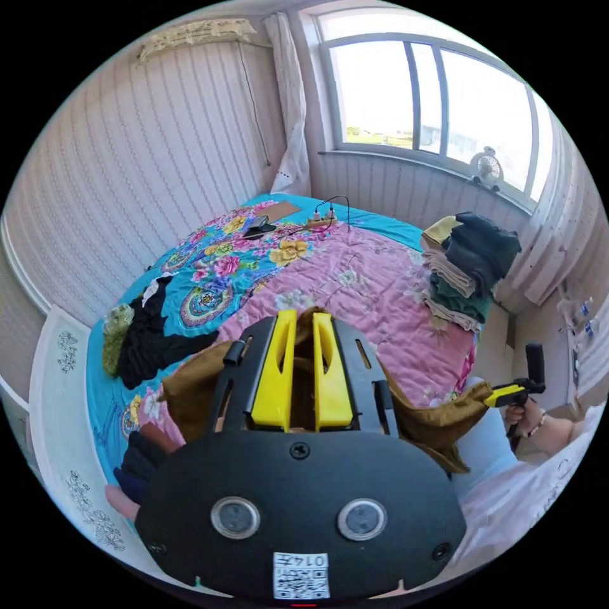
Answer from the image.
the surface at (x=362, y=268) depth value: 847 mm
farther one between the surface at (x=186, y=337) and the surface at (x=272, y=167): the surface at (x=272, y=167)
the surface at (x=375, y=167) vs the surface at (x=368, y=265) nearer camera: the surface at (x=368, y=265)
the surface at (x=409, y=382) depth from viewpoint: 496 mm
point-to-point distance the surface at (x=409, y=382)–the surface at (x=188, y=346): 892 mm
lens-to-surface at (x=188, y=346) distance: 700 mm
